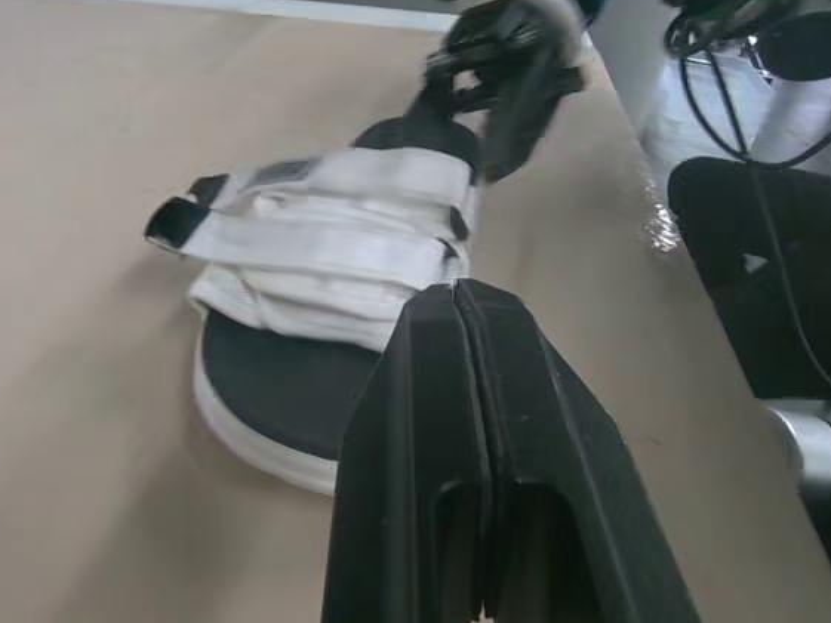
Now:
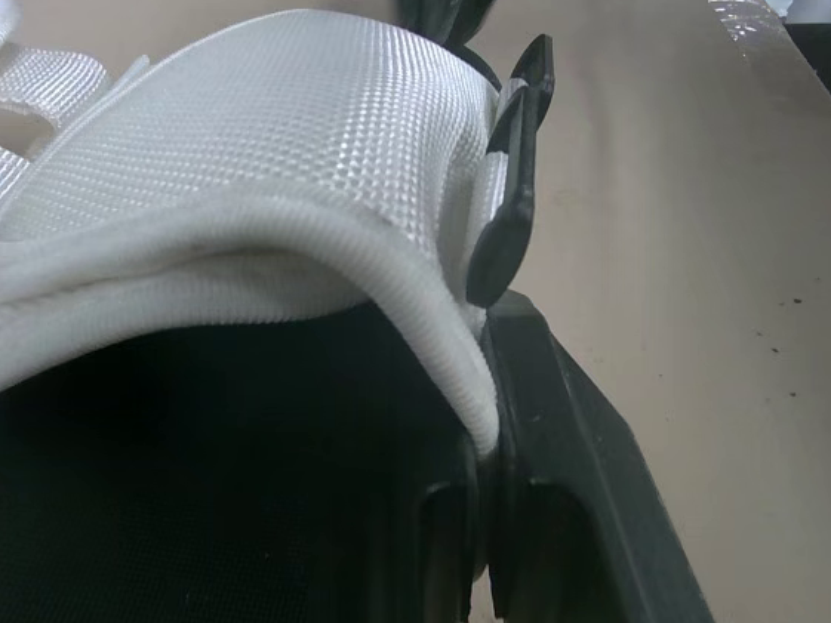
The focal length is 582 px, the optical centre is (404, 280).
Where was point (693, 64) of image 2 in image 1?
[610, 253]
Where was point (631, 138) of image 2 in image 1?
[556, 316]
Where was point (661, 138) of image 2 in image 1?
[578, 316]
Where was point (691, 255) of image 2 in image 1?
hidden
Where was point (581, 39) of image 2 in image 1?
[526, 232]
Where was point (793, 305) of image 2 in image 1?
[658, 448]
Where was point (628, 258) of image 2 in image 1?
hidden
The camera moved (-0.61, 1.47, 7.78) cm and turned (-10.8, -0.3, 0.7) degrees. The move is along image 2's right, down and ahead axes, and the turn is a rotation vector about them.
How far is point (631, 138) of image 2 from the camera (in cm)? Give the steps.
In image 1: (556, 316)
Lens distortion: small
Corrected for the turn = (556, 316) rotated by (10.8, 0.3, -0.7) degrees = (560, 204)
Disparity in x = 560 - 631 = -71 px
Pixels from centre = 560 - 404 = 156 px
Depth = (focal length × move right - pixels from centre × move ahead) / disparity = (582 × (-0.61) - 156 × 7.78) / (-71) = (-355.02 - 1213.68) / (-71) = -1568.7 / (-71) = 22.1 cm
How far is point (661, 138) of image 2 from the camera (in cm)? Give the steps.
In image 1: (578, 316)
Lens distortion: small
Corrected for the turn = (578, 316) rotated by (10.8, 0.3, -0.7) degrees = (582, 204)
Disparity in x = 582 - 661 = -79 px
Pixels from centre = 582 - 404 = 178 px
Depth = (focal length × move right - pixels from centre × move ahead) / disparity = (582 × (-0.61) - 178 × 7.78) / (-79) = (-355.02 - 1384.84) / (-79) = -1739.86 / (-79) = 22.0 cm
